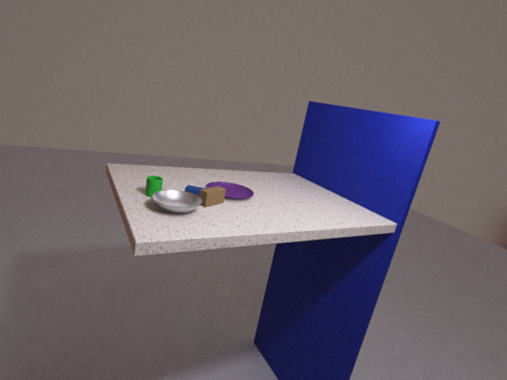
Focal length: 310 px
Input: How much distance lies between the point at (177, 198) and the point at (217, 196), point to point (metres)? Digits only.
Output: 0.10
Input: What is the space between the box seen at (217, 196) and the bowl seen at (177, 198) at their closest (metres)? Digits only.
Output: 0.01
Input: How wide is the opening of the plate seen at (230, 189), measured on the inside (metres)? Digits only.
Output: 0.14
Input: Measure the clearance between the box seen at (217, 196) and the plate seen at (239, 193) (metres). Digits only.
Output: 0.01
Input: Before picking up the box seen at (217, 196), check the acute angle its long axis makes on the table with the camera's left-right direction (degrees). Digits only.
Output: 55
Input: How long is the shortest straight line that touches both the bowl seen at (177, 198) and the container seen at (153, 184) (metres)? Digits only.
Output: 0.02
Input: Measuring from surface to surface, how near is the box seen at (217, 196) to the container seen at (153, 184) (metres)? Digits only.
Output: 0.10
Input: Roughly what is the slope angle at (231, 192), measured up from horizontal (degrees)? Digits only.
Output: 2
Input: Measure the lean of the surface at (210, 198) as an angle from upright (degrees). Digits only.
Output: 0
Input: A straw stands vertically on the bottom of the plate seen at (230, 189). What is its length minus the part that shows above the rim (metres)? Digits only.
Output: 0.01
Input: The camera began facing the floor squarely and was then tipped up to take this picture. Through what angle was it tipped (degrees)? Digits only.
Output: 74
